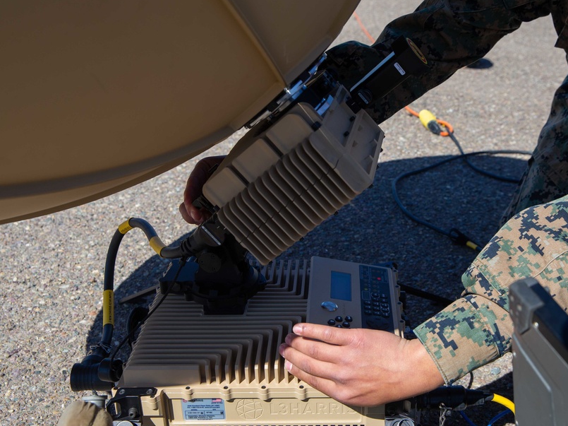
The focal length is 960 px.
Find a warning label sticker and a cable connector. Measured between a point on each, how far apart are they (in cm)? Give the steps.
Warning label sticker: at (203, 409), depth ≈ 105.1 cm
Cable connector: at (451, 398), depth ≈ 109.4 cm
Gap across the image ≈ 27.6 cm
Depth gap = 109.4 − 105.1 = 4.3 cm
Total distance = √(gap across the image² + depth gap²) = √(27.6² + 4.3²) = 27.9 cm
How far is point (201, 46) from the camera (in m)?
0.897
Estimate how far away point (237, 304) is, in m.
1.142
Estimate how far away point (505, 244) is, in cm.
109.1
